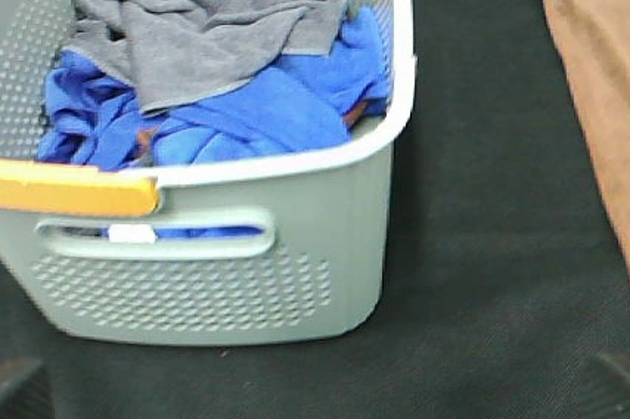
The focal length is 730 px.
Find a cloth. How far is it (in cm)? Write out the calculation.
Position in the image: (186, 28)
Opposite edges: (69, 43), (341, 18)
Span in the image = √((341 - 69)² + (43 - 18)²) = 273 px
Physical span ≈ 22.1 cm
Depth = focal length × physical span / span in the image = 730 × 22.1 / 273 = 59.1 cm
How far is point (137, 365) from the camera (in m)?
0.487
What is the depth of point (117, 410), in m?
0.467
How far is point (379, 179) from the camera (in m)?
0.366
